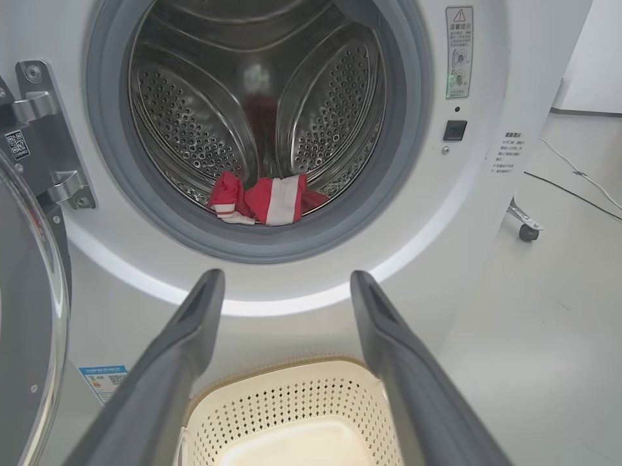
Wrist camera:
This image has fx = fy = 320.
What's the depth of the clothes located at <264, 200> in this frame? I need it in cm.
It's roughly 42.1 centimetres from the lens.
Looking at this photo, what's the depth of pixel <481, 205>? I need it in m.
I'd say 0.368 metres.
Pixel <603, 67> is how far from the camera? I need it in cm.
Maybe 219.0 centimetres.
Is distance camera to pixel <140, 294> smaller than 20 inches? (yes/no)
yes
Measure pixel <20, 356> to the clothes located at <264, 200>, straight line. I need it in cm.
Somewhere around 29.0 centimetres.
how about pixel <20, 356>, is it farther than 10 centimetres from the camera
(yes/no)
yes
